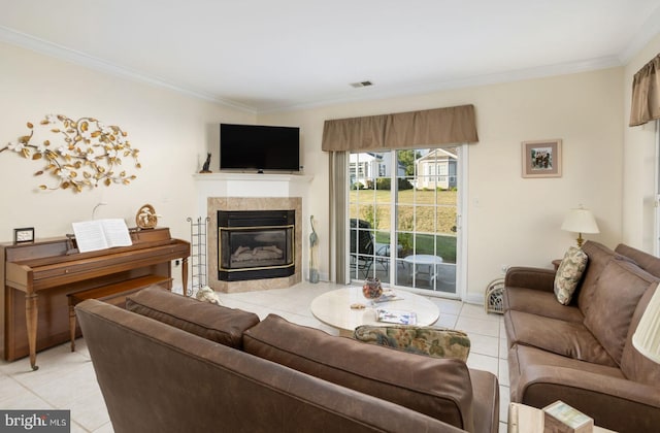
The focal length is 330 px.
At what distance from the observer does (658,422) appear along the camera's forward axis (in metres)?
1.21

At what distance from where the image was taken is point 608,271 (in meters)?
2.18

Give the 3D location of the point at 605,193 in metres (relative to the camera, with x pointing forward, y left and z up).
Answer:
(3.42, -2.82, 0.24)

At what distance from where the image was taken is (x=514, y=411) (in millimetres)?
1184

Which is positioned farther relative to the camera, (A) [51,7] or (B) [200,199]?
(B) [200,199]

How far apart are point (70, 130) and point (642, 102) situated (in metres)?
5.00

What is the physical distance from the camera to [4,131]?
2.84 meters

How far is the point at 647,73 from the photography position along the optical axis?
259 centimetres

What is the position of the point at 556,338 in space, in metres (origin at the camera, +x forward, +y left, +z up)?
(2.02, -1.37, -0.74)

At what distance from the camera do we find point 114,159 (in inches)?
141

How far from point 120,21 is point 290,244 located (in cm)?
315

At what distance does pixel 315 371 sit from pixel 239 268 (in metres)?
3.77

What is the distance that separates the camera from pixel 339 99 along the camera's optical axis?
4688 mm

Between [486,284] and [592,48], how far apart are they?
260 cm

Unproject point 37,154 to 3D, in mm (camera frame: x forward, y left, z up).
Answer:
(3018, 2642, 564)

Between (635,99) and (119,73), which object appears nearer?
(635,99)

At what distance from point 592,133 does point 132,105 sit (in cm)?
496

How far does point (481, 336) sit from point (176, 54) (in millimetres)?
3971

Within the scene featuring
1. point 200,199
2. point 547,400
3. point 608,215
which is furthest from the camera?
point 200,199

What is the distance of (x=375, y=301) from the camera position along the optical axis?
9.39 ft

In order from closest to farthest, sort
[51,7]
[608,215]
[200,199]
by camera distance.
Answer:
[51,7]
[608,215]
[200,199]

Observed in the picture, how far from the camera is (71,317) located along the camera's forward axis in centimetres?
277

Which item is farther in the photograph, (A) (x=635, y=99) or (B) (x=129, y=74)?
(B) (x=129, y=74)
